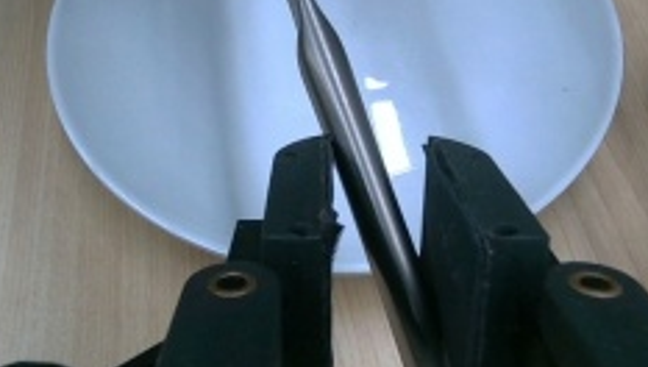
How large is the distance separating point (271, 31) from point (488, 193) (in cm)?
16.6

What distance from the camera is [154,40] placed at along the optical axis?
22.4 centimetres

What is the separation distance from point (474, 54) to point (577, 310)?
0.567 ft

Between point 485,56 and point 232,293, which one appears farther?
point 485,56

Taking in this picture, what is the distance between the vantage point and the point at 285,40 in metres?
0.230

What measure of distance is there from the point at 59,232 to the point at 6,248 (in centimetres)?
1.7

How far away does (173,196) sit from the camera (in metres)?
0.183

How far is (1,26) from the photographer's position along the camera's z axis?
24.1 centimetres

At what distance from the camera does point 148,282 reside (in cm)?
19.1

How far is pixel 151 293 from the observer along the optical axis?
0.189 m

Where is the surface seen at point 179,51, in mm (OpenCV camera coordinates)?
(-54, -50, 225)

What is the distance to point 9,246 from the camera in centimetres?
19.6

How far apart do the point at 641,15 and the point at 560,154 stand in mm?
102

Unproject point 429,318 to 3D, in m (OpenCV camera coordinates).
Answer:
(0.016, 0.020, 0.093)

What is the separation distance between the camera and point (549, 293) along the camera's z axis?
70 millimetres

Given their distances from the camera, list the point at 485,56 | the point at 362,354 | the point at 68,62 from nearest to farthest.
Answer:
the point at 362,354 → the point at 68,62 → the point at 485,56

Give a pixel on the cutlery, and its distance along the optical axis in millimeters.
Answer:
(321, 54), 106 millimeters

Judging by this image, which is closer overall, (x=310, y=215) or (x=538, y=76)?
(x=310, y=215)
